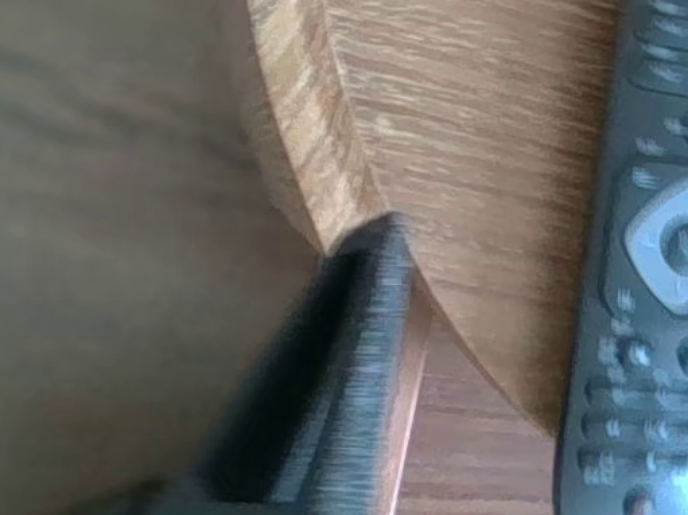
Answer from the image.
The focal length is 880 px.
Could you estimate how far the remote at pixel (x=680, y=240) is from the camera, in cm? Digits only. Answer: 20.9
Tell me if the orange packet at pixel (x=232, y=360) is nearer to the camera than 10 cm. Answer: No orange packet in view.
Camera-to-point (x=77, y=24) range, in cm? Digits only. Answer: 78.6
